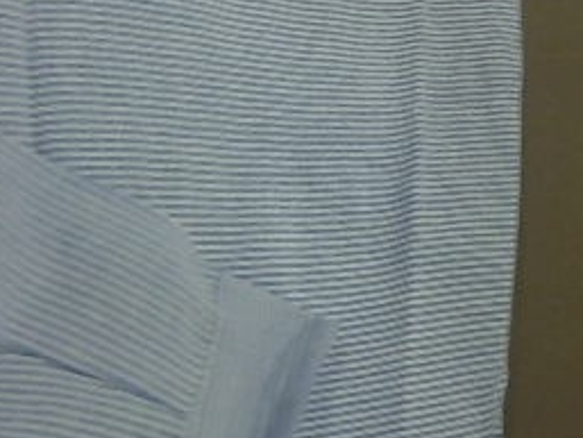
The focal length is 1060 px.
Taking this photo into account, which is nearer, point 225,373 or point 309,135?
point 225,373

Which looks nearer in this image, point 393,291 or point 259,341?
point 259,341

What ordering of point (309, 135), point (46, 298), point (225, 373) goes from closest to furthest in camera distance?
point (46, 298) < point (225, 373) < point (309, 135)

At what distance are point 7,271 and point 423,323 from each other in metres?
0.133

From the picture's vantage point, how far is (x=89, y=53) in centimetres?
29.6

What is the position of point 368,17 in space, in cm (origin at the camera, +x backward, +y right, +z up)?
(-36.4, 2.7, 7.0)

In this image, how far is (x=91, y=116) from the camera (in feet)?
0.960

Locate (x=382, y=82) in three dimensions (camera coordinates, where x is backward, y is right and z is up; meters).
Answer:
(-0.360, 0.031, 0.047)

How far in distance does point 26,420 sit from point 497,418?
6.18 inches

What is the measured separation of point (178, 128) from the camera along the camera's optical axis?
0.308 m

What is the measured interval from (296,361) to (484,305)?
7.6 cm

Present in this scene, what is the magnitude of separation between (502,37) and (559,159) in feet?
0.192

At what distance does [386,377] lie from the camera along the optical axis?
1.074ft

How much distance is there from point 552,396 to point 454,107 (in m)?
0.112

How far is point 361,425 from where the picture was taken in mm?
321

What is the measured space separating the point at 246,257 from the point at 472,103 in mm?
112

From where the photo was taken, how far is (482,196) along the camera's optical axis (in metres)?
0.365

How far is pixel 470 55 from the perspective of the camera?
0.381 metres

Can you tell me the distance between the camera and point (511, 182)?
1.225ft

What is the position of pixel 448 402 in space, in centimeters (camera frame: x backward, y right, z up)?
(-33.6, 5.0, -5.8)

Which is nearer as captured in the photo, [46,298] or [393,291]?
[46,298]

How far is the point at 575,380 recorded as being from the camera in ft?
1.294

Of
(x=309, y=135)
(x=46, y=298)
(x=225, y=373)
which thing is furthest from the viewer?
(x=309, y=135)
